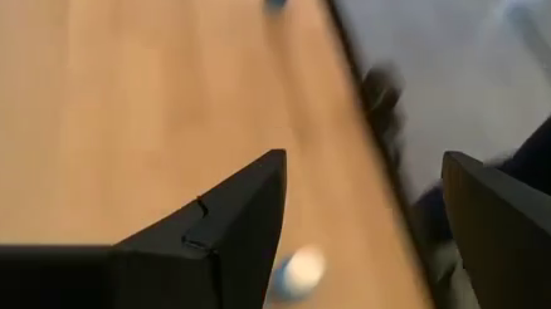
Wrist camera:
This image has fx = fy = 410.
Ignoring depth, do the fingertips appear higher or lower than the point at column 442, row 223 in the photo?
In the photo, the fingertips appear higher than the point at column 442, row 223.
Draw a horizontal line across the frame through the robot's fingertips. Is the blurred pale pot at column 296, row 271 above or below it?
In the frame, the blurred pale pot at column 296, row 271 is below the robot's fingertips.
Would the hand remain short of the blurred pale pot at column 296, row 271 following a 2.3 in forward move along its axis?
Yes
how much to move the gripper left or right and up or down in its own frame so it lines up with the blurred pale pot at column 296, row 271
Shift 3.3 cm to the left and 17.2 cm down.
